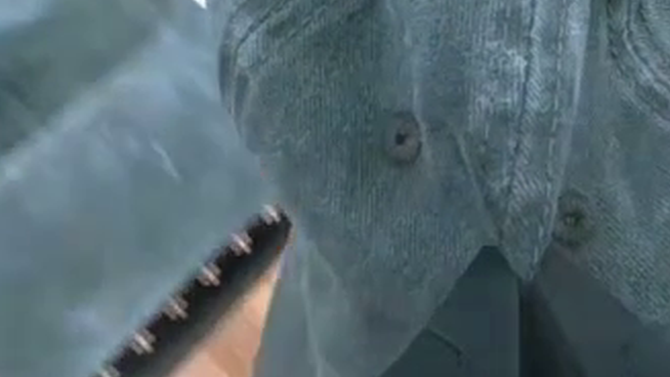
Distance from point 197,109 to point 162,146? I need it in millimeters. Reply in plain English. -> Between point 162,146 and point 197,109, the distance is 17 mm.
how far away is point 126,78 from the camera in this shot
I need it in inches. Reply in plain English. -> From where the picture was taken, point 126,78 is about 9.2 in away.
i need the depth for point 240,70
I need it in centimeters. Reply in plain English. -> The camera sees point 240,70 at a depth of 11.4 cm.
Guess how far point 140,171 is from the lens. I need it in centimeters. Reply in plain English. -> From the lens, point 140,171 is about 22.8 cm away.
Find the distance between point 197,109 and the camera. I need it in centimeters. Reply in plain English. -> From the viewpoint of this photo, point 197,109 is 23.3 cm away.
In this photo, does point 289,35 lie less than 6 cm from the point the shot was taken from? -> nope
